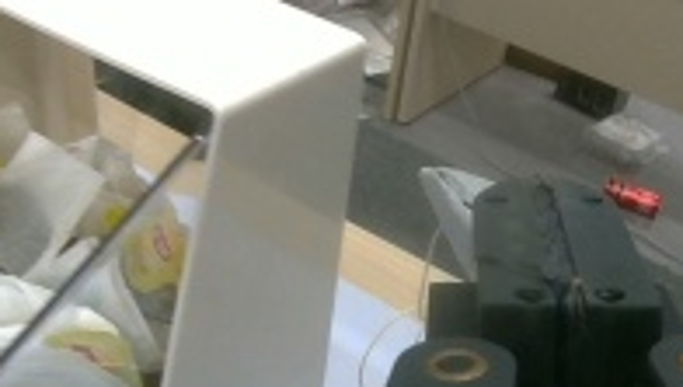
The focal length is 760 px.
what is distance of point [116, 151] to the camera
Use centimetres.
28.5
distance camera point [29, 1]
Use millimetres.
224
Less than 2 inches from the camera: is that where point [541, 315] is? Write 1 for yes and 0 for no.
0
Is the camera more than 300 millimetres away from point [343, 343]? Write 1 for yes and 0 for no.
1
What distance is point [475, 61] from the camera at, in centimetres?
209.7
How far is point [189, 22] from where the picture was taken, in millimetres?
225
